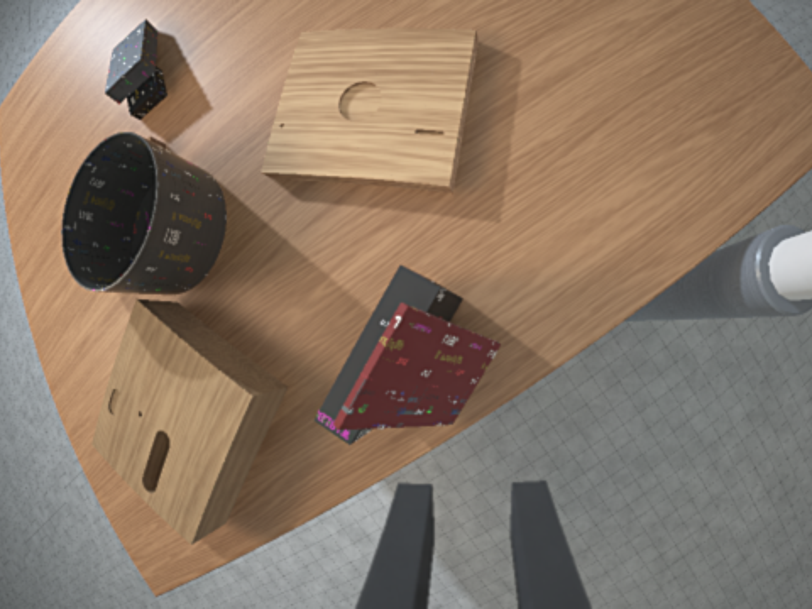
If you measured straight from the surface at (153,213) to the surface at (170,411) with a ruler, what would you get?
7.7 inches
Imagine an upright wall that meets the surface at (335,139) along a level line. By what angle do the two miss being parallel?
90°
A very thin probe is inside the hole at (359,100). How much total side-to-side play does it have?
1.8 inches
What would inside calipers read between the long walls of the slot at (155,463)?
0.9 inches
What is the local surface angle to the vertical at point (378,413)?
20°
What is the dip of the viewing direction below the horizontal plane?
76°
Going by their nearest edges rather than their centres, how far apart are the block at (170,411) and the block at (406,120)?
7.0 inches
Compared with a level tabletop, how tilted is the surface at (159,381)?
0°
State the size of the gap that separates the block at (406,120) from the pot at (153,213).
2.5 inches
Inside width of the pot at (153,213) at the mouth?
6.3 inches
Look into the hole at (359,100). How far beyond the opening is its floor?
0.2 inches
